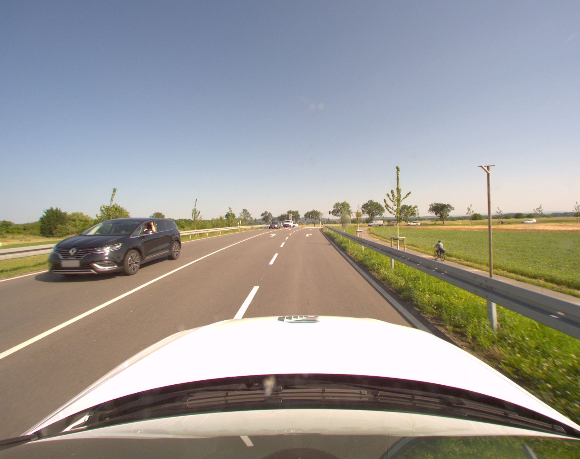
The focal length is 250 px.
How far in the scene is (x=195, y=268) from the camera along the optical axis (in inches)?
328

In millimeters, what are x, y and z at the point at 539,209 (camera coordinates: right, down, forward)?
(74950, -5761, 74191)

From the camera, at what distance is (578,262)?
54.6 ft

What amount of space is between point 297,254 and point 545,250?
25.7m

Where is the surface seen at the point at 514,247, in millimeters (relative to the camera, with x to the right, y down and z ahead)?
(23396, 1872, 25882)

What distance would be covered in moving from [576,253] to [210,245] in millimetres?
29094

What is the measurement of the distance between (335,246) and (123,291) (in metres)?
11.2

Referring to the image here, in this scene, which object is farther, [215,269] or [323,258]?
[323,258]

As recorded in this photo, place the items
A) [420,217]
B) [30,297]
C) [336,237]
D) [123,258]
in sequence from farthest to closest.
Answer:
[420,217] → [336,237] → [123,258] → [30,297]

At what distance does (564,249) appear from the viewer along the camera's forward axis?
22.6 meters

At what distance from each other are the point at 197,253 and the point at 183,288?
644 centimetres

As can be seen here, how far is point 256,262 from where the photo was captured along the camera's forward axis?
30.9 ft

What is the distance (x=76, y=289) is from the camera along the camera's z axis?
5952 millimetres

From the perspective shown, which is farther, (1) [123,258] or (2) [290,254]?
(2) [290,254]

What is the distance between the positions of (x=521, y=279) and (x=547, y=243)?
20533mm

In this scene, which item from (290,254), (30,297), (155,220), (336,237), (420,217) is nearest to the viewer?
(30,297)

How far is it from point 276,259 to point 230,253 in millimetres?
3052

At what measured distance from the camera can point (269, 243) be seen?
17.7 metres

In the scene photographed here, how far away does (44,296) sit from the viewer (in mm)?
5396

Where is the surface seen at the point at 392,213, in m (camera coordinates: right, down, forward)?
(6.04, -0.94, 14.73)

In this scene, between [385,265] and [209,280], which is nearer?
[209,280]

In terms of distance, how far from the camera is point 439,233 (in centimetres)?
4530

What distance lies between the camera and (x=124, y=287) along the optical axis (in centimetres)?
600
